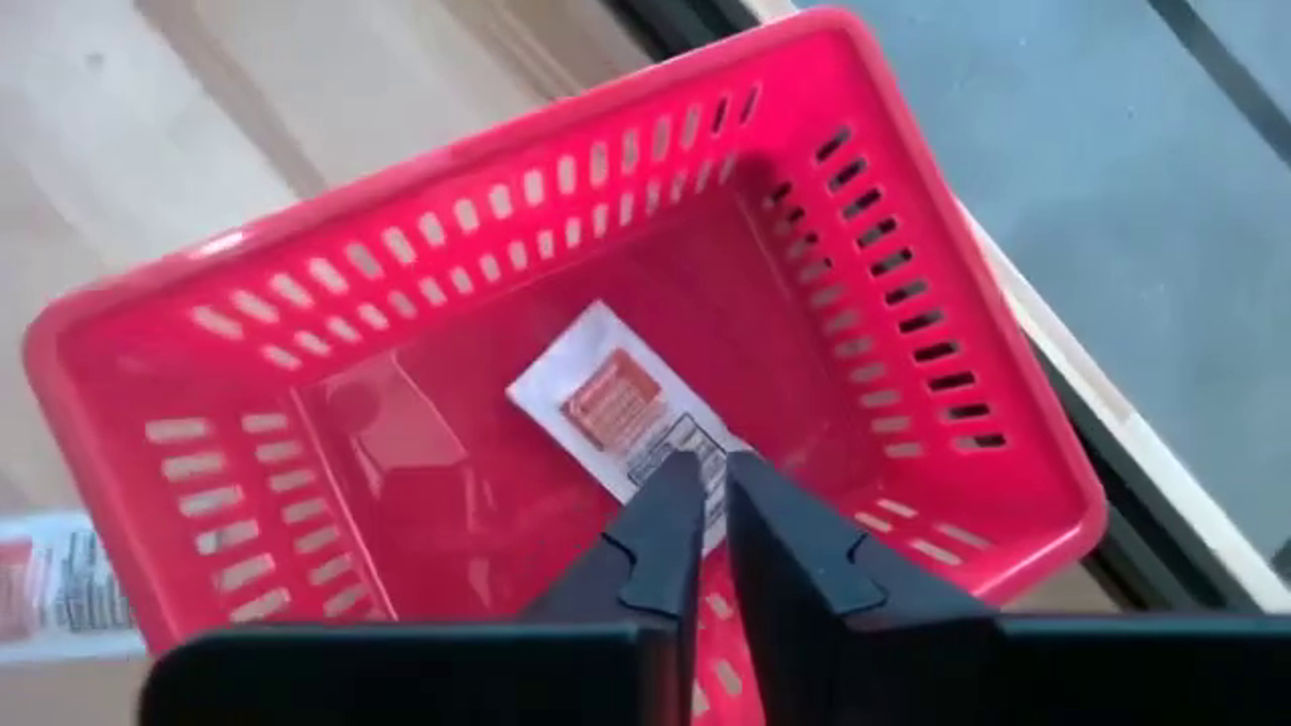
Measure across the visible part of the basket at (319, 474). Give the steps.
Actual size ≈ 15.4 cm
Edges: (134, 605), (986, 270)
Size in the image = sqrt((986 - 134)^2 + (605 - 270)^2) = 915 px
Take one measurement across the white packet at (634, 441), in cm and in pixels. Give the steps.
Actual size ≈ 3.1 cm
Edges: (598, 480), (686, 387)
Size in the image = sqrt((686 - 598)^2 + (480 - 387)^2) = 128 px
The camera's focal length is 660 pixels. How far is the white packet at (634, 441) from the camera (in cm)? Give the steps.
Distance from the camera = focal length * actual size / size in the image = 660 * 3.1 / 128 = 16.0 cm
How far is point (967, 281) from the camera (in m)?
0.12
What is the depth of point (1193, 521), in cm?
17.1
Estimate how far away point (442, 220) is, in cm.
12.4
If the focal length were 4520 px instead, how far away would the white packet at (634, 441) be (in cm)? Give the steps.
Distance from the camera = focal length * actual size / size in the image = 4520 * 3.1 / 128 = 109.5 cm
